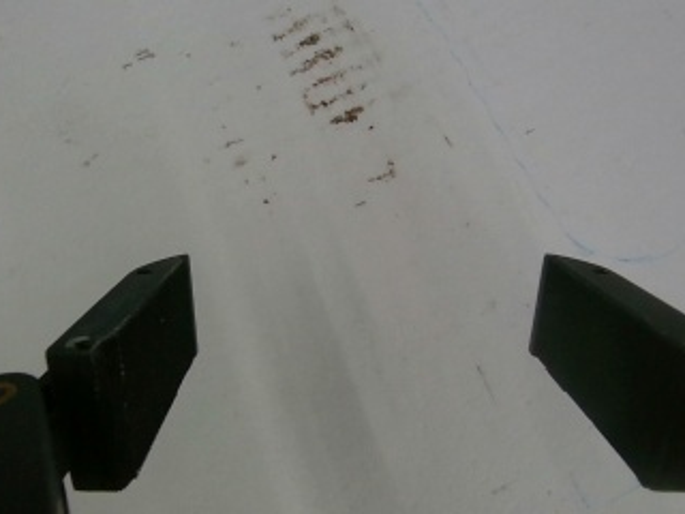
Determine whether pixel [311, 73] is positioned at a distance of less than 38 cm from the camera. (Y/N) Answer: Y
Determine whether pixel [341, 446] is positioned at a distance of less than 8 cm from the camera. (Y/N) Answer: N
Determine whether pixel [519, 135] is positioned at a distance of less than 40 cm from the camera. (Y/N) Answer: Y
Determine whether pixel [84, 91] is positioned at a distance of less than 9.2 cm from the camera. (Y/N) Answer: N
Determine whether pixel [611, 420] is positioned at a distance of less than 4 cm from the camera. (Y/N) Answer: N
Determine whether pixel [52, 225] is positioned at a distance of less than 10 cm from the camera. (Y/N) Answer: N
